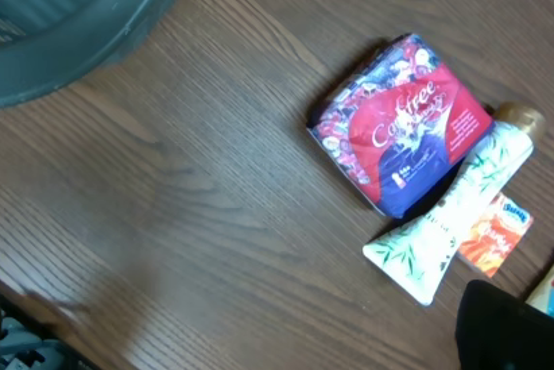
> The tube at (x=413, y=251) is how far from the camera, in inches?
around 15.9 inches
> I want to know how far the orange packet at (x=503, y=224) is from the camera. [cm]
around 42.6 centimetres
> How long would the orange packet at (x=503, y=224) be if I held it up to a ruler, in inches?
around 2.9 inches
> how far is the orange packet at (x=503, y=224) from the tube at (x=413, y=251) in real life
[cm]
around 10.4 centimetres
